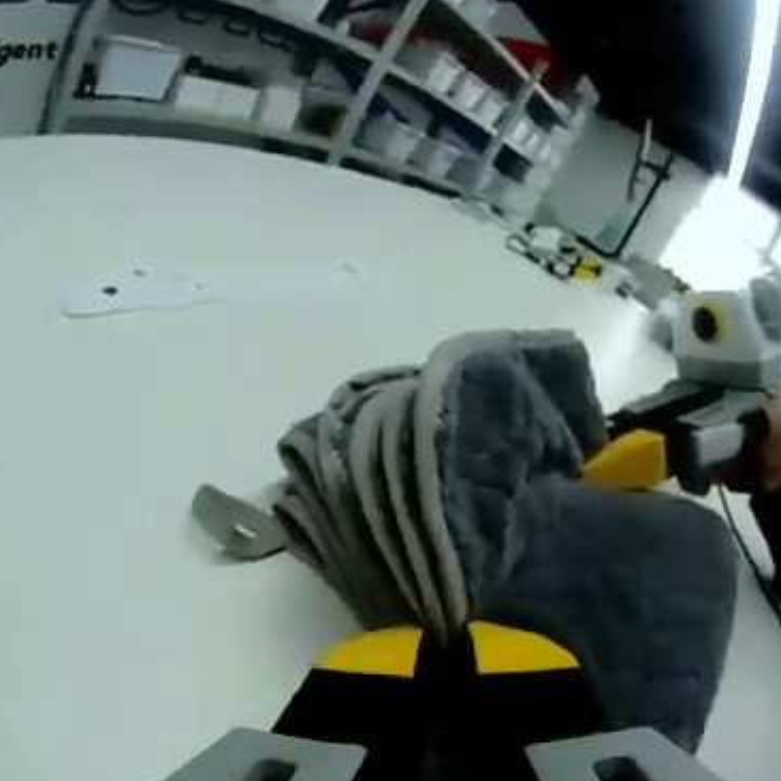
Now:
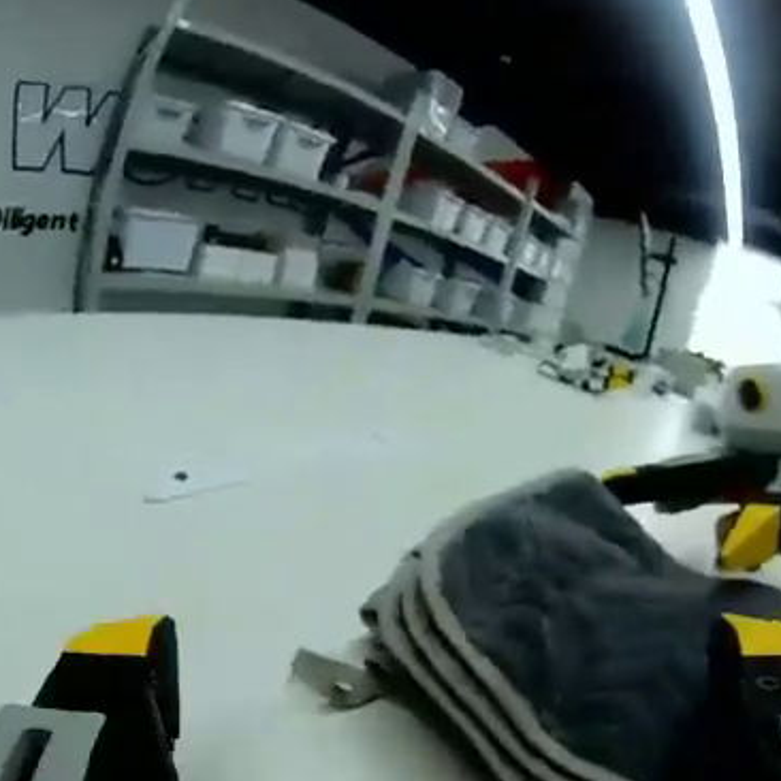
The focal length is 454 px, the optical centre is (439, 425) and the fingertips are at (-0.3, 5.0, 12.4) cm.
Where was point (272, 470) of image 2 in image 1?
[209, 292]
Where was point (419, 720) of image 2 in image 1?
[325, 582]
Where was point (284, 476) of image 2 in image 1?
[222, 299]
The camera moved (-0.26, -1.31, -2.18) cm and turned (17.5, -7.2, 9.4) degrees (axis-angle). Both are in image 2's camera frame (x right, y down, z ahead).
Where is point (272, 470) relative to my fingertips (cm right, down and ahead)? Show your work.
Same point in image 1: (209, 292)
Lens distortion: too large to triangulate
Depth ≈ 31.4 cm
Right of the camera ≈ -12.2 cm
Down from the camera ≈ 3.3 cm
From the fingertips = (right, down, depth) - fingertips = (-12.2, 3.3, 31.4) - (-0.3, 5.0, 12.4) = (-11.9, -1.7, 19.0) cm
Between the fingers? no
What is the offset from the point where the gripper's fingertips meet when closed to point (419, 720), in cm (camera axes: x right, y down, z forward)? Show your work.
Same point in image 1: (325, 582)
Lens distortion: too large to triangulate
Depth ≈ 15.3 cm
Right of the camera ≈ -0.8 cm
Down from the camera ≈ 11.7 cm
From the fingertips = (right, down, depth) - fingertips = (-0.8, 11.7, 15.3) - (-0.3, 5.0, 12.4) = (-0.5, 6.7, 2.9) cm
Between the fingers? no
